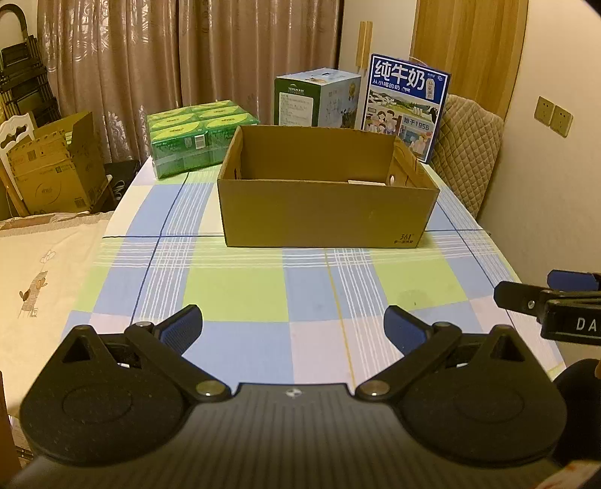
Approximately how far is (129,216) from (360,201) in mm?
441

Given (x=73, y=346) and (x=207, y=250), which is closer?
(x=73, y=346)

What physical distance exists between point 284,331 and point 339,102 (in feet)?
1.891

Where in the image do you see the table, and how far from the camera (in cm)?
[240,297], 38.2 cm

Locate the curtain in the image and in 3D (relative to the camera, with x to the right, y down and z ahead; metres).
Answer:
(150,56), at (-0.804, -1.025, 1.173)

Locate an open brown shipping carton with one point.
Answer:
[56, 169]

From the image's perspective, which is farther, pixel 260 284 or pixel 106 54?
pixel 106 54

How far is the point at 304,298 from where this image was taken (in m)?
0.389

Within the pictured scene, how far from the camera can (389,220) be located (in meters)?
0.424

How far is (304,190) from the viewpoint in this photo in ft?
1.253

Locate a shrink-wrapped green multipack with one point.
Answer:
[192,135]

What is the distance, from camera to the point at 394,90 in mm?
662

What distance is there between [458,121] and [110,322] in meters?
1.058

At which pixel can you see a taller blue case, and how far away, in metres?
[408, 102], 0.660 metres

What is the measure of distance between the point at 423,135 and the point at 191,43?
1235mm

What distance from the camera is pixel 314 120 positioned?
0.609 meters

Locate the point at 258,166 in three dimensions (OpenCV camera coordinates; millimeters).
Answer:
(-75, -157, 584)

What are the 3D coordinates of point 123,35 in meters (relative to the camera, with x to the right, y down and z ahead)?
(-0.964, -1.156, 1.042)

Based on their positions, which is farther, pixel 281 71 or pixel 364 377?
pixel 281 71

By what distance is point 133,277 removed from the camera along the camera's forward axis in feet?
1.279

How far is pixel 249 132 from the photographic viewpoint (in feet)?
1.736

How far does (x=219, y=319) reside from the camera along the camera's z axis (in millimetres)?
352

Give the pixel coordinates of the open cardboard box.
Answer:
(323, 214)
